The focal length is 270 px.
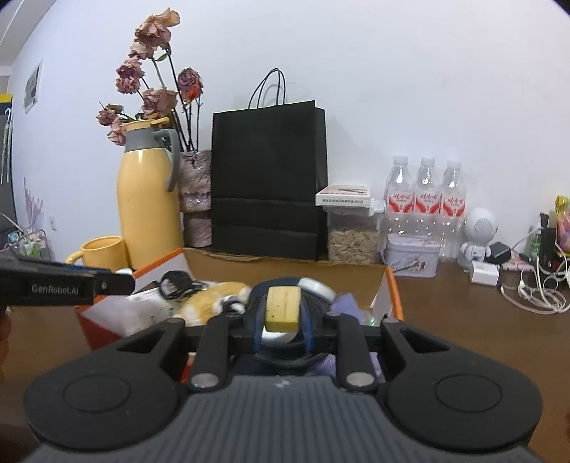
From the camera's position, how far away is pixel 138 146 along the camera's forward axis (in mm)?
456

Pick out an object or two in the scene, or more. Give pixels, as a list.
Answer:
- yellowish wooden block (283, 308)

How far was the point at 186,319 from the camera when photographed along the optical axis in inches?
10.28

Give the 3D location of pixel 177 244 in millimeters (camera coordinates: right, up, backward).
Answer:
(-230, -14, -542)

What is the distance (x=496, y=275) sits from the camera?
1.259 feet

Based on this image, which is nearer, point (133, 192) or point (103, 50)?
point (133, 192)

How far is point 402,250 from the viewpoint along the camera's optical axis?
0.459 metres

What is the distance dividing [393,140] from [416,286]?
0.322m

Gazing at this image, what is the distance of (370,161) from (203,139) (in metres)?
0.442

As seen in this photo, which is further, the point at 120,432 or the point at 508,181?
the point at 508,181

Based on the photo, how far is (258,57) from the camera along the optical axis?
57.3cm

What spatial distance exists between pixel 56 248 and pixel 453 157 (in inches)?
77.80

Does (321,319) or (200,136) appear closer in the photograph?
(321,319)

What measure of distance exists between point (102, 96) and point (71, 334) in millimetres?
991

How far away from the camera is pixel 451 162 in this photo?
18.70 inches

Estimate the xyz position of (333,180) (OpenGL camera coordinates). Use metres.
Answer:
(0.113, 0.133, -0.605)

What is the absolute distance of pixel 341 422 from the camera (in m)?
0.042

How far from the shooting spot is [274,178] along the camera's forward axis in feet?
1.750
